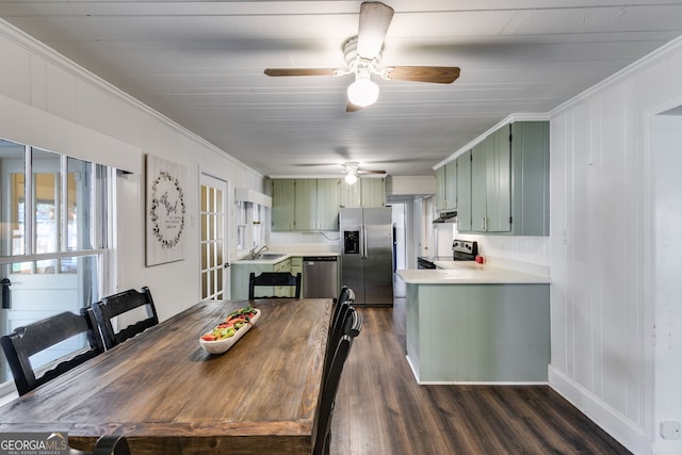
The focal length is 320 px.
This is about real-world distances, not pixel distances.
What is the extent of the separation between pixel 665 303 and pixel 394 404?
1.78 meters

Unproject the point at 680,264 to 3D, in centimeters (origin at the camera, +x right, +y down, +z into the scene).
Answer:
(186, 20, 176)

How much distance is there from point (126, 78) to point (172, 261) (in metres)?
1.44

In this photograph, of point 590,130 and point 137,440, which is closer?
point 137,440

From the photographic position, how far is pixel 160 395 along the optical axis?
3.50 feet

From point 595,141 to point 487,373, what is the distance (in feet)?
6.48

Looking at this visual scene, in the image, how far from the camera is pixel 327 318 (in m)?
2.02

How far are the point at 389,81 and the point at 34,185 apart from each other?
6.66 feet

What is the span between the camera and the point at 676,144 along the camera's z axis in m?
1.78

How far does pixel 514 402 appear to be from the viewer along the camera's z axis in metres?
2.45

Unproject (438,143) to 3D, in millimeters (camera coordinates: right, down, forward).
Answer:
(1091, -942, 3588)

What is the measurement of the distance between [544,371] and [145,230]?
3.42m

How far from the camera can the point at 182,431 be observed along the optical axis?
2.93 ft

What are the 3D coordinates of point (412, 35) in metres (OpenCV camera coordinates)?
(0.35, -0.92, 1.54)

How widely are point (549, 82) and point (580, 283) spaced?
1444 mm

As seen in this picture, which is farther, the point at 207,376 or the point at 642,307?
the point at 642,307

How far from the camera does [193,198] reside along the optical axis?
317cm

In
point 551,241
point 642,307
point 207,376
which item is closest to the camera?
point 207,376

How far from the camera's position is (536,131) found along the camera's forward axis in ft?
8.92

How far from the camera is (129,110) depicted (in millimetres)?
2271

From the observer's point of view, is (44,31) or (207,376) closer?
(207,376)

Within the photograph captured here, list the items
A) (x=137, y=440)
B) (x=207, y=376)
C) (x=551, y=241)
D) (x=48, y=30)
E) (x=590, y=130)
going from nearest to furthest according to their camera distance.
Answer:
1. (x=137, y=440)
2. (x=207, y=376)
3. (x=48, y=30)
4. (x=590, y=130)
5. (x=551, y=241)

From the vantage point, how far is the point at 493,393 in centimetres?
258
